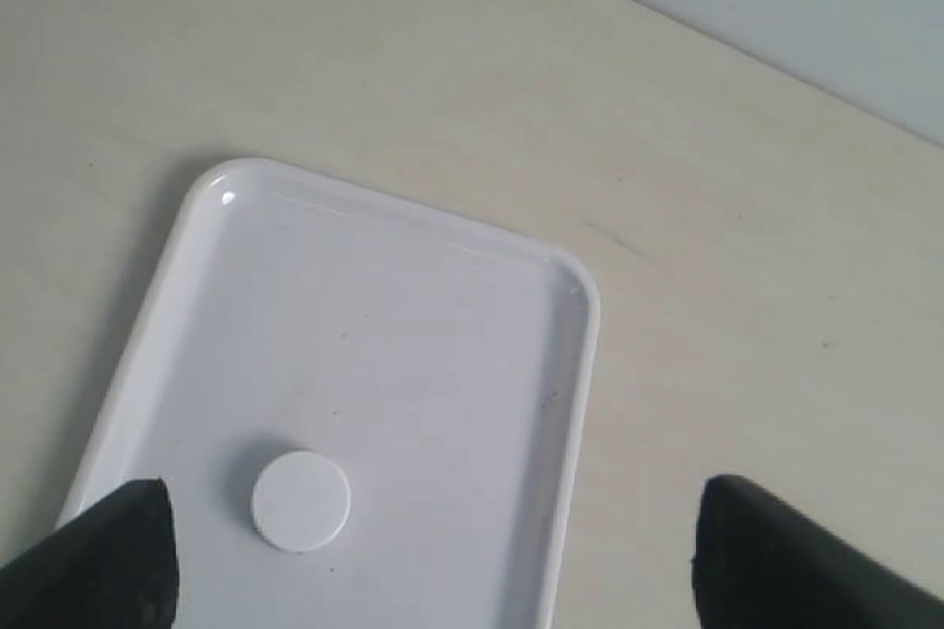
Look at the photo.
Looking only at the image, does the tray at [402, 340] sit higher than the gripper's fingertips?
yes
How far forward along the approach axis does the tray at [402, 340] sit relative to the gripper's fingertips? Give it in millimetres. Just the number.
222
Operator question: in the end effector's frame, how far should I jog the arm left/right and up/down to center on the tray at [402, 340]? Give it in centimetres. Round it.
left: 1, down: 6
